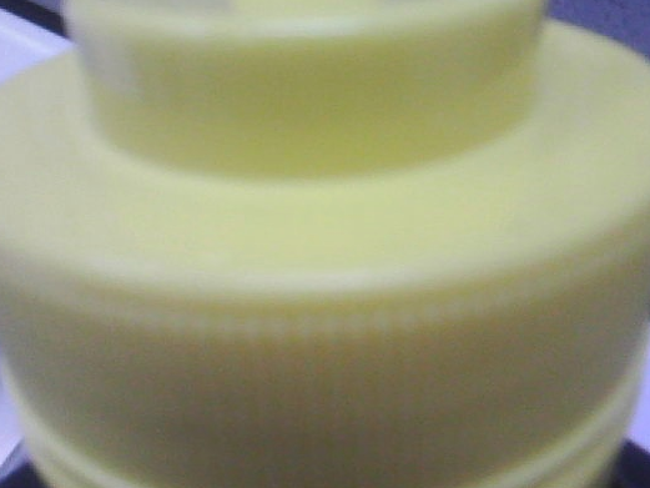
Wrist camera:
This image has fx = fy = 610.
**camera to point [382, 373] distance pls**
The camera is 13.0cm from point [382, 373].

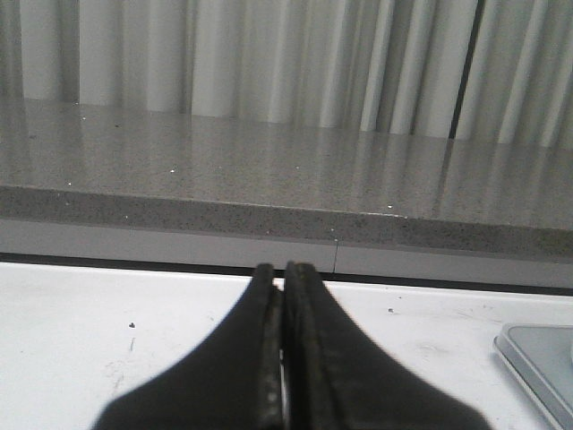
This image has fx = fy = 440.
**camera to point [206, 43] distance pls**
The camera is 105.1cm from point [206, 43].

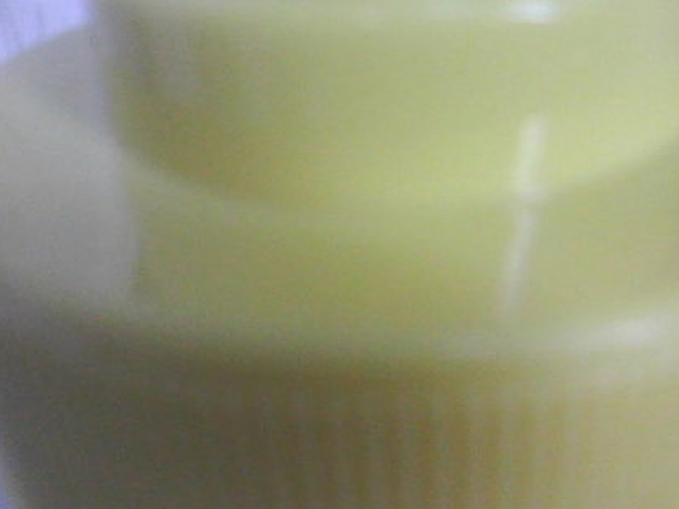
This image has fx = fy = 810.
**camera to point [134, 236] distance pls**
The camera is 18.3cm from point [134, 236].

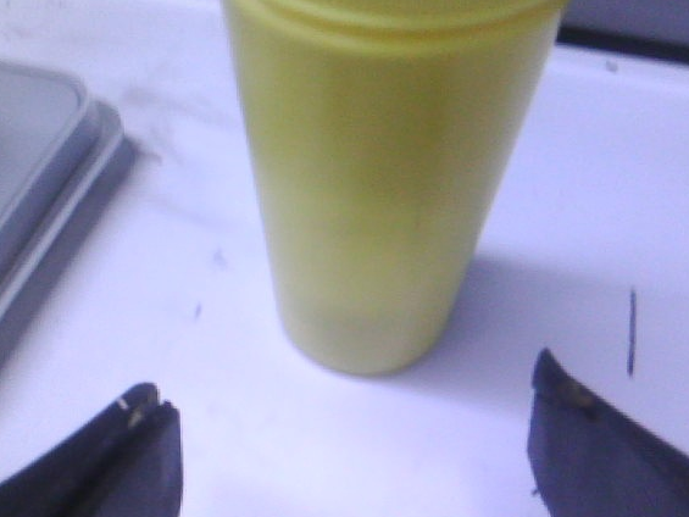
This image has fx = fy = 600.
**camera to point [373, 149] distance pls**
The camera is 11.4cm from point [373, 149].

